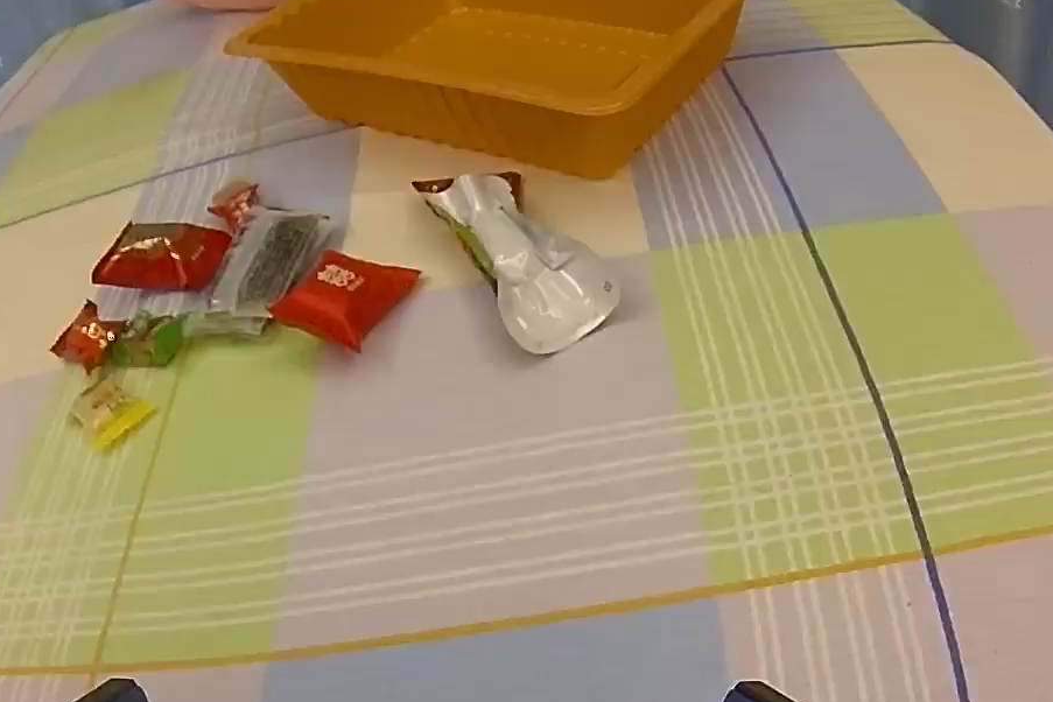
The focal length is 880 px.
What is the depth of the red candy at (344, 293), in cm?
38.9
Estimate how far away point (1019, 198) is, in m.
0.340
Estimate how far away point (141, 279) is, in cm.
43.2
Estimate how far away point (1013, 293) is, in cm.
30.6
